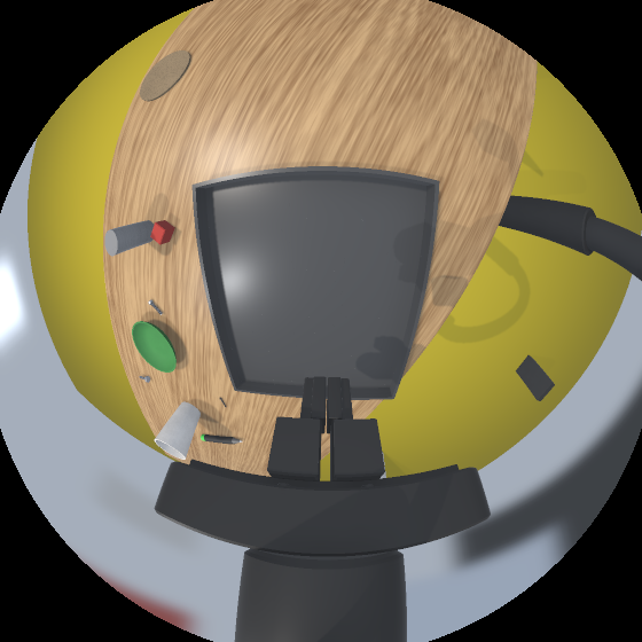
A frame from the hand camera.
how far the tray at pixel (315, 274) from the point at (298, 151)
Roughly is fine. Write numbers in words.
Thirteen centimetres.
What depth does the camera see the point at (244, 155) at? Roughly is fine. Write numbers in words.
Sixteen centimetres.
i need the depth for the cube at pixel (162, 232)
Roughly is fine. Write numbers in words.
Eighteen centimetres.
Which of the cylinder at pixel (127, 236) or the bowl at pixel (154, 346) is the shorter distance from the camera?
The cylinder.
